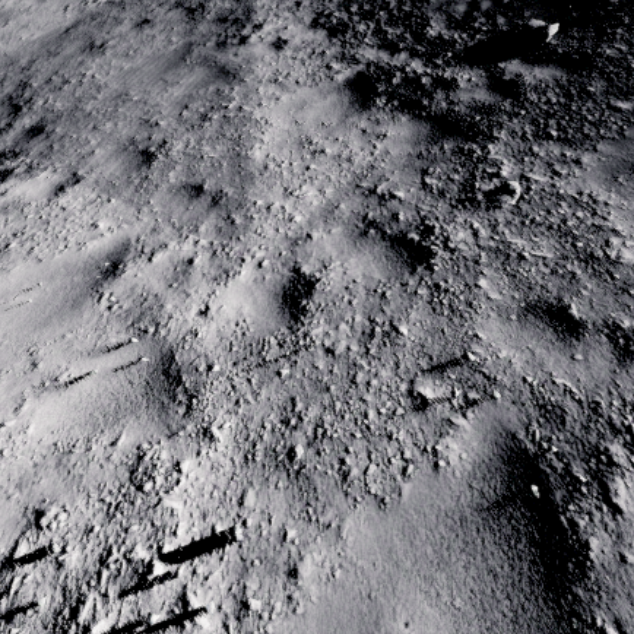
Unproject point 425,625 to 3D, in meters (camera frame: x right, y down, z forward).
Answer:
(0.50, 1.35, 2.20)

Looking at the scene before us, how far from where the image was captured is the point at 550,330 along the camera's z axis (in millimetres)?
3016

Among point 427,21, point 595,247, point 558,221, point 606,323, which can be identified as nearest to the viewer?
point 606,323

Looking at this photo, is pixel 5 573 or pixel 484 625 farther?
pixel 5 573

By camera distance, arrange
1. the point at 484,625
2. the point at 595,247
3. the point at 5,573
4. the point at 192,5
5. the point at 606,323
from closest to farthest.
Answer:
the point at 484,625, the point at 5,573, the point at 606,323, the point at 595,247, the point at 192,5

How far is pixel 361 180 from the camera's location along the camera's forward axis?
4.88m

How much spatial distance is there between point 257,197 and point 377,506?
344cm

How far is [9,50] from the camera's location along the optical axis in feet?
34.6

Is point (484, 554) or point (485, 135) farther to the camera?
point (485, 135)

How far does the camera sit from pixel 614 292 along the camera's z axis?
306 cm

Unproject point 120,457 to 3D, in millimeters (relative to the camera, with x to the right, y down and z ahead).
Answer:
(-1168, 830, 3119)

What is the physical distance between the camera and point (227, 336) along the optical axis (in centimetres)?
375

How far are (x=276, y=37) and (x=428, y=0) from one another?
2930 millimetres

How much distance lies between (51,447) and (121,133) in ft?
17.0

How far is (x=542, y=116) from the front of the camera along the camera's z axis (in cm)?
484

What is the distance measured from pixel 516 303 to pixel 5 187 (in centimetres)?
652

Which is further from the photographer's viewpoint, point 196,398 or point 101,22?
point 101,22

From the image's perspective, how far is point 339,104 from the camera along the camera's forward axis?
237 inches

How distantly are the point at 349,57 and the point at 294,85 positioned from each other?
1.14 metres

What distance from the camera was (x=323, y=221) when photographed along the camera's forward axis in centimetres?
454

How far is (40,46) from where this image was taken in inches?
407

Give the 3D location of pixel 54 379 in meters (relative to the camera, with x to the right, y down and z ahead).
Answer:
(-1.84, 0.41, 3.64)

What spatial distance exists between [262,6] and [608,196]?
8.37 meters
